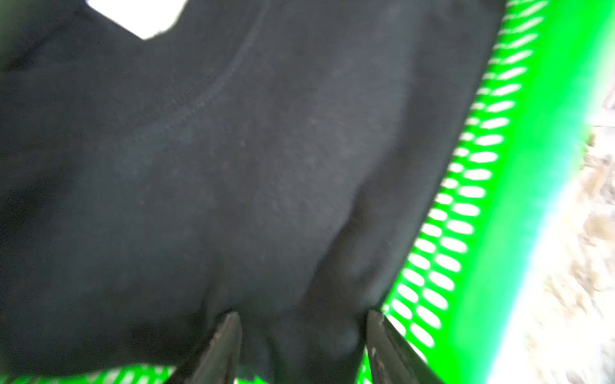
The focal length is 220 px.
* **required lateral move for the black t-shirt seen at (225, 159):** left
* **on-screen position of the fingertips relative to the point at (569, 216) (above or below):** below
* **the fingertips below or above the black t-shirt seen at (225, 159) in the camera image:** below
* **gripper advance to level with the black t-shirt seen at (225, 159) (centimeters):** 3.0
